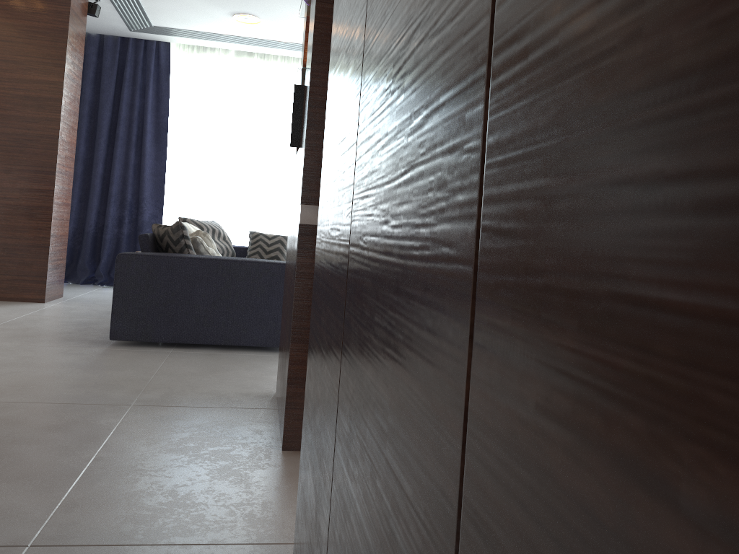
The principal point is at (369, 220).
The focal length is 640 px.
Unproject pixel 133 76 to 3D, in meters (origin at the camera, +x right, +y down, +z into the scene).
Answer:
(-2.43, -1.49, 6.58)

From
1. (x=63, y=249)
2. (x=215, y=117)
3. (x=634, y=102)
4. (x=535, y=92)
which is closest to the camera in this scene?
(x=634, y=102)

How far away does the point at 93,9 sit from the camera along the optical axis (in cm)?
544

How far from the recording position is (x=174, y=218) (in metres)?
6.70

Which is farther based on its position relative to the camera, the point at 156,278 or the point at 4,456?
the point at 156,278

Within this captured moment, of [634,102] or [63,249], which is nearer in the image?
[634,102]

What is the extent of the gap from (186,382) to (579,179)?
2.72 meters

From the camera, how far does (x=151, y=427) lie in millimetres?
2092

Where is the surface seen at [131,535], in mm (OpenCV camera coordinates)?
(-508, 675, 1362)

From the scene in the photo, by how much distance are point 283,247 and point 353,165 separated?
17.5 ft

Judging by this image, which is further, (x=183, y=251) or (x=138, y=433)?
(x=183, y=251)

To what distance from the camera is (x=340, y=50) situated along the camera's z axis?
113 centimetres

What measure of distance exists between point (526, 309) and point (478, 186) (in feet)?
0.31

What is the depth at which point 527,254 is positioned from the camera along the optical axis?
0.28 metres

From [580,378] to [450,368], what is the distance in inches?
6.1

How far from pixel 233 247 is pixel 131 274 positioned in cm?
274

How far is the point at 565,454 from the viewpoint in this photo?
0.24m

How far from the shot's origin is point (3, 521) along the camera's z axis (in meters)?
1.39

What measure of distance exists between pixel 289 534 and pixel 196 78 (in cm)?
604

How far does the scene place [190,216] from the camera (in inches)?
264

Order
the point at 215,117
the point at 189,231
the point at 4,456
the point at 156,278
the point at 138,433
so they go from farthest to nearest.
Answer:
the point at 215,117, the point at 189,231, the point at 156,278, the point at 138,433, the point at 4,456

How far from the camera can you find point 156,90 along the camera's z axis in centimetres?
664

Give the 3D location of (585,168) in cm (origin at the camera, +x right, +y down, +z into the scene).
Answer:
(8, -2, 24)
